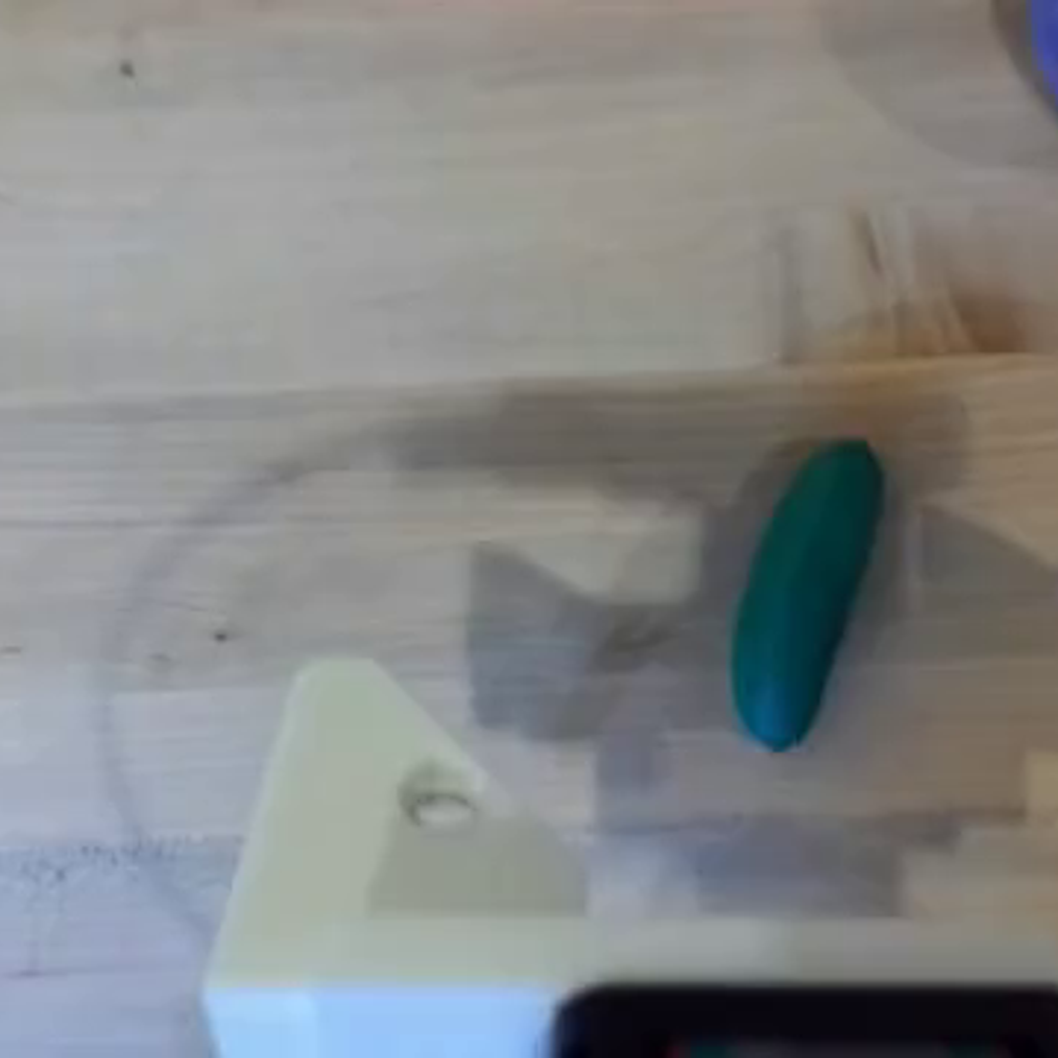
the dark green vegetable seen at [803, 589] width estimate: 1.2 inches.
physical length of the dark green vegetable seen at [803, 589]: 3.5 inches.
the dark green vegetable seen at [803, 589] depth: 11.5 inches.
